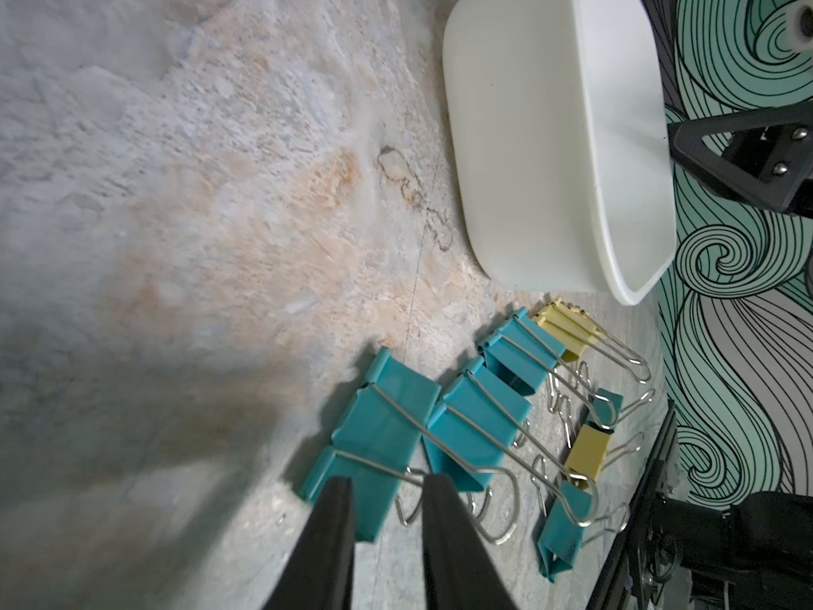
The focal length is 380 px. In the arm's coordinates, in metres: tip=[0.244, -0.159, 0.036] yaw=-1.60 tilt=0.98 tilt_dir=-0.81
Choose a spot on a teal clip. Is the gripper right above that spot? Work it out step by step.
Teal clip: pixel (382, 433)
Spot straight below the gripper: (324, 470)
Gap right in the image: about 0.016 m
Gap up in the image: about 0.009 m
Image right, in the arm's axes = (cos(yaw), sin(yaw)) = (cos(-1.60), sin(-1.60)) = (-0.029, -1.000)
Image up, in the arm's axes = (-sin(yaw), cos(yaw)) = (1.000, -0.029)
Move = gap right * image right + gap up * image up = 0.016 * (-0.029, -1.000) + 0.009 * (1.000, -0.029) = (0.009, -0.016) m
Goal = tip + move = (0.244, -0.159) + (0.009, -0.016) = (0.253, -0.175) m
Length of the move = sqrt(0.009^2 + (-0.016)^2) = 0.018 m
Lined up (within 0.02 m)? 0.018 < 0.02, so yes
